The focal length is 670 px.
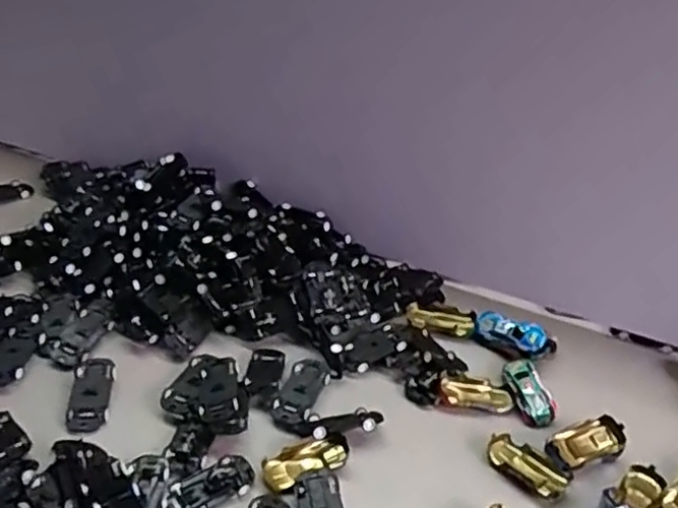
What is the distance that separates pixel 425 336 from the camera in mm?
604

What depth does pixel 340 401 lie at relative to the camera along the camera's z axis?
1.776ft

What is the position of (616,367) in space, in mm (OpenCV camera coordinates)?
(247, 101, 590)

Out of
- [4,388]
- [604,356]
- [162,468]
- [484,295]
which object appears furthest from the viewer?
[484,295]

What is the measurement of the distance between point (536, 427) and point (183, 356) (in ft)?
0.986

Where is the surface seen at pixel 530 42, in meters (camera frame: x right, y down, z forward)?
(0.205, -0.227, 0.714)

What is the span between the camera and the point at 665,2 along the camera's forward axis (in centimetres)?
68.3

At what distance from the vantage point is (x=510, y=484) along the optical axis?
0.493 m

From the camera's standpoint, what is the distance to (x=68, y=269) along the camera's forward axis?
619mm

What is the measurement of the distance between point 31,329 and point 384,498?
33.1cm

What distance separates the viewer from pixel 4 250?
640 mm

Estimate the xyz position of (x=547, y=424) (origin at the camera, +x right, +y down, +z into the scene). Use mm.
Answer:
(166, 136, 531)

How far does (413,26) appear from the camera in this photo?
2.097ft

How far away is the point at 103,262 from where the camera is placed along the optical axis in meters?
0.618

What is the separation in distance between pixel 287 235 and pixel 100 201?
0.198m

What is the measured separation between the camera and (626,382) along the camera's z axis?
1.879 ft

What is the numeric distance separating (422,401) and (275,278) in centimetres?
17.1

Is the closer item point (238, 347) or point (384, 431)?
point (384, 431)

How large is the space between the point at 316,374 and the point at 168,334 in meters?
0.133

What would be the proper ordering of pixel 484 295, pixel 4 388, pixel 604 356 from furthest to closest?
pixel 484 295, pixel 604 356, pixel 4 388

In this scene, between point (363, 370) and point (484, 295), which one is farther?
point (484, 295)

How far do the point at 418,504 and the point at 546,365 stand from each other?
0.182 metres
